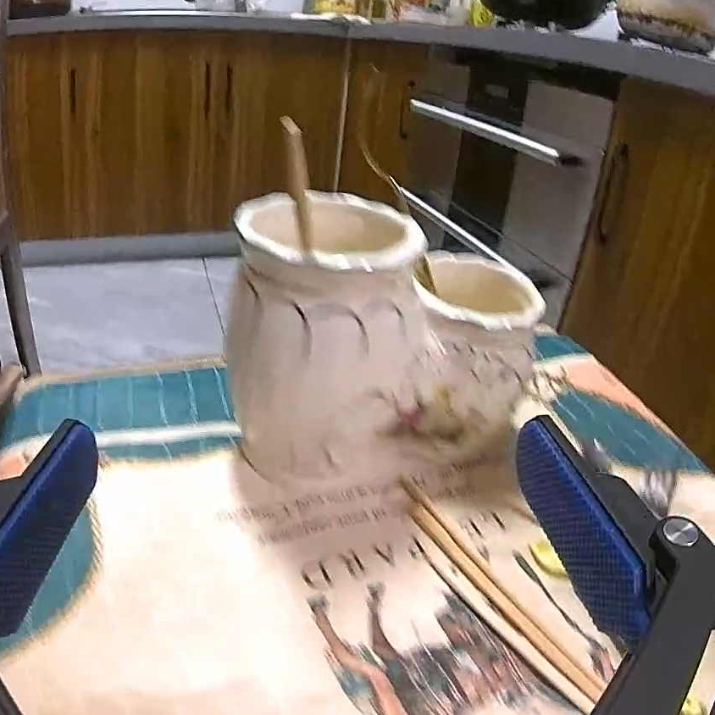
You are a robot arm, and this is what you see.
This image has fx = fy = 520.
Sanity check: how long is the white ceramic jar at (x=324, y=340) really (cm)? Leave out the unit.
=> 14.6
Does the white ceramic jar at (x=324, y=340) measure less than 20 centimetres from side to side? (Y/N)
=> Y
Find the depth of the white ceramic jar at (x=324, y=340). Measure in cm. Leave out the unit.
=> 20.9
